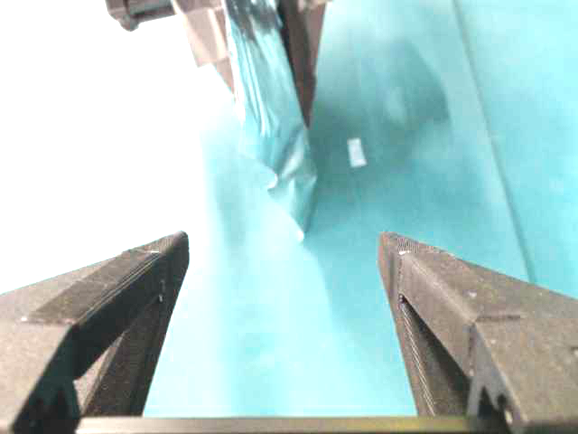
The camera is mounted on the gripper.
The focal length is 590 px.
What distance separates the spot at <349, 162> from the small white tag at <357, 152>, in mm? about 8mm
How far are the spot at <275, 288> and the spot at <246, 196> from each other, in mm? about 62mm
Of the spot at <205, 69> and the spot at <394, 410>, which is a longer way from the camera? the spot at <205, 69>
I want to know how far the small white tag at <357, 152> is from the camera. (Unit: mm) about 379mm
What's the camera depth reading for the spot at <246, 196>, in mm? about 374mm
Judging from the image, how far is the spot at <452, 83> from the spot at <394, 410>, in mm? about 213mm
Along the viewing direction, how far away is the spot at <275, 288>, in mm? about 357mm
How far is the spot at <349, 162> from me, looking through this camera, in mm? about 378mm
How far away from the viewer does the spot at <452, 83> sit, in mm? about 389mm
